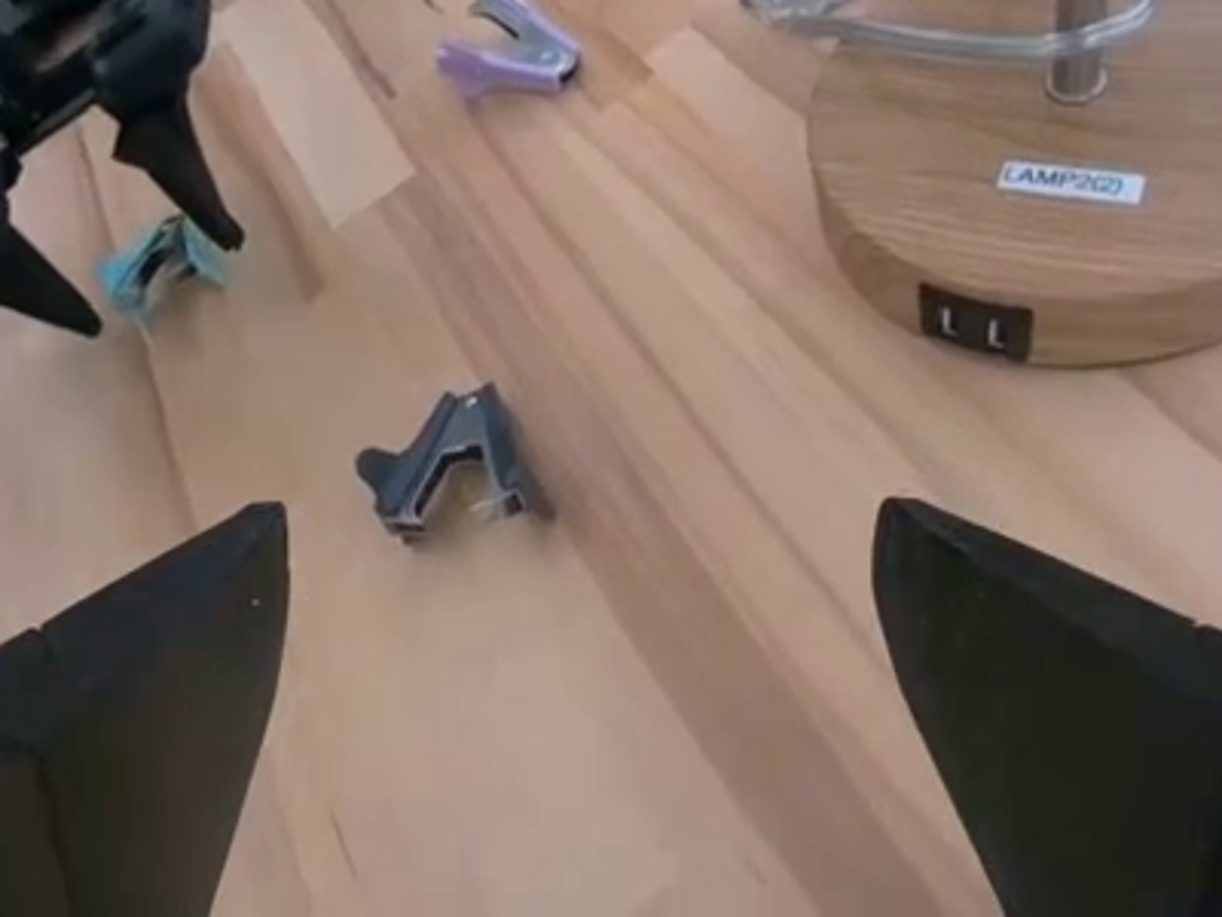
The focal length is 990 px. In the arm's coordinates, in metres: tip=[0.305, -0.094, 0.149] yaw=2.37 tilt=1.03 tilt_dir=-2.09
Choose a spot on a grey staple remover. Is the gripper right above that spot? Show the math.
Grey staple remover: at (438, 466)
Where the gripper would land: (811, 819)
Gap right in the image ≈ -0.090 m
Gap up in the image ≈ 0.104 m
Image right, in the arm's axes = (cos(yaw), sin(yaw)) = (cos(2.37), sin(2.37)) = (-0.717, 0.697)
Image up, in the arm's axes = (-sin(yaw), cos(yaw)) = (-0.697, -0.717)
Move = gap right × image right + gap up × image up = -0.090 × (-0.717, 0.697) + 0.104 × (-0.697, -0.717) = (-0.008, -0.137) m
New position = tip + move = (0.305, -0.094) + (-0.008, -0.137) = (0.297, -0.231) m
Distance to move = √((-0.008)² + (-0.137)²) = 0.137 m
Lined up (within 0.02 m)? 0.137 ≥ 0.02, so no
